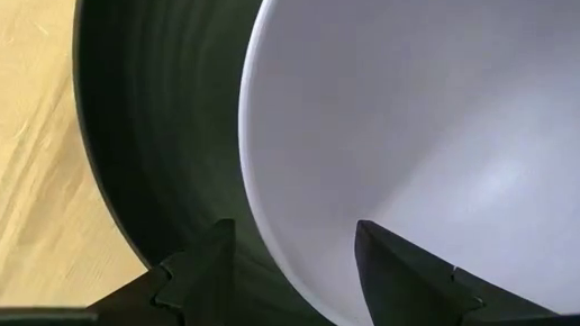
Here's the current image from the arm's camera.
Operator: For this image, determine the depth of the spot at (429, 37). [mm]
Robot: 152 mm
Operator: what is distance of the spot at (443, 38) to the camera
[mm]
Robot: 153 mm
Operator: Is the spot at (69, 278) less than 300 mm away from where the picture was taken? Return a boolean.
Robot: True
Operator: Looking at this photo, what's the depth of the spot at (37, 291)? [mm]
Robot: 171 mm
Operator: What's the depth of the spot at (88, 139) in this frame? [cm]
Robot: 12.6 cm
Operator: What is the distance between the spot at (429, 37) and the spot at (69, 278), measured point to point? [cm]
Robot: 19.9 cm
